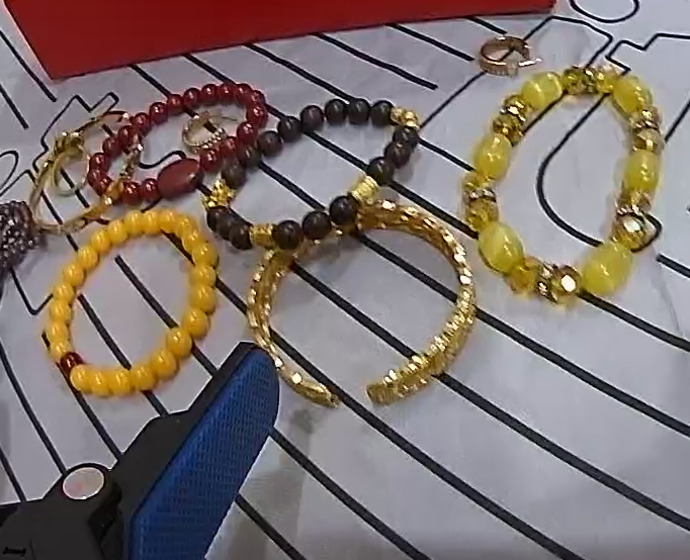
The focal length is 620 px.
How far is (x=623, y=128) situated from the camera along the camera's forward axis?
165 mm

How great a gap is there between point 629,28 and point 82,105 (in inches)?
8.95

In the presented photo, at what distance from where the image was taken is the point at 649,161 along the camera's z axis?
0.15 metres

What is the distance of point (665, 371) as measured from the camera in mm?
126

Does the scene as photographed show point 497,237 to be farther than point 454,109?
No

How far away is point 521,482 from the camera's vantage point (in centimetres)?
12.6

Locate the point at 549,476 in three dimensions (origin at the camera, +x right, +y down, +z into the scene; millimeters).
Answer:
(41, 43, 124)

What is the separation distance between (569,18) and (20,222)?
0.716 ft

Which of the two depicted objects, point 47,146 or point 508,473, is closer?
point 508,473

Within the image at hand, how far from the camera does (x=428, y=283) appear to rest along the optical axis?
159 mm

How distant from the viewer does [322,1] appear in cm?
21.5

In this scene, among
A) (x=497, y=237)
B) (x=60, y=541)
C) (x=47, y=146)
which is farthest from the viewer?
(x=47, y=146)

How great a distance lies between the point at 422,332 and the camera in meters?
0.15

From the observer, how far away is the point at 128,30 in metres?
0.24

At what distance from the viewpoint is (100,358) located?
0.18 meters

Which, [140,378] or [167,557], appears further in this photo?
[140,378]

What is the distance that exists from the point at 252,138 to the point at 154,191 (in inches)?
1.50

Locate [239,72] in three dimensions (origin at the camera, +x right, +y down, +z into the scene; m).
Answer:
(-0.044, -0.077, 0.231)

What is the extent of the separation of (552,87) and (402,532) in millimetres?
133

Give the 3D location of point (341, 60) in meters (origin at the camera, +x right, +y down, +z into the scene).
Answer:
(-0.003, -0.078, 0.217)

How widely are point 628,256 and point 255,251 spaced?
103 mm

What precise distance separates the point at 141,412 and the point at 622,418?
0.12 meters

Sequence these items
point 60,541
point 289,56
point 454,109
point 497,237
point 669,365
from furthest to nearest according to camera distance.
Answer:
point 289,56 → point 454,109 → point 497,237 → point 669,365 → point 60,541
